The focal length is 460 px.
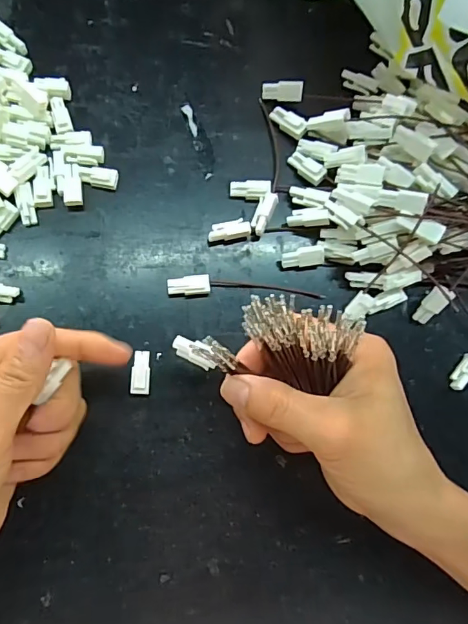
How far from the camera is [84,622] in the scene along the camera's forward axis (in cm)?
24.3

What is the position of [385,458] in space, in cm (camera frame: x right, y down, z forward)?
(6.5, 6.4, 20.5)

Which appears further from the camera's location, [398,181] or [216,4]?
[216,4]

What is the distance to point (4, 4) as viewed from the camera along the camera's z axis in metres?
0.300

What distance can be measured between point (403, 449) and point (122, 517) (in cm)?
15.6

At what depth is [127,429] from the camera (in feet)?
0.867

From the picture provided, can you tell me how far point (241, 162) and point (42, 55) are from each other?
0.147m

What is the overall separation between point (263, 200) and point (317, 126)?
5.9 cm

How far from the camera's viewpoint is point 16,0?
0.303m

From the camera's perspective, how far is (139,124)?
0.974 ft

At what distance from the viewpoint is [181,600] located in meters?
0.250

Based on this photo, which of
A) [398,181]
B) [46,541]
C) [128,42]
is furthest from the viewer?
[128,42]

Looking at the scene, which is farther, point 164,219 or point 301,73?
point 301,73

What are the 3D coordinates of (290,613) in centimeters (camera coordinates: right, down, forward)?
(3.1, 17.1, 25.7)

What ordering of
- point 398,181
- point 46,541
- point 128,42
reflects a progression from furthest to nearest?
1. point 128,42
2. point 398,181
3. point 46,541

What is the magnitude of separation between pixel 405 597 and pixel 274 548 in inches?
3.17

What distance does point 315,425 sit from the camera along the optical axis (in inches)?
8.00

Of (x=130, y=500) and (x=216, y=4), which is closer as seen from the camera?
(x=130, y=500)

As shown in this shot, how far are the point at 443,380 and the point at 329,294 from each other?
8.8cm

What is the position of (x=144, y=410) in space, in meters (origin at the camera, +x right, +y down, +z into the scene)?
(-0.054, 0.058, 0.267)

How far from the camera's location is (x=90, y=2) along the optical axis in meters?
0.309

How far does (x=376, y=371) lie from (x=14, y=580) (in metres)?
0.222

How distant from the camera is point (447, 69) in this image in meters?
0.259
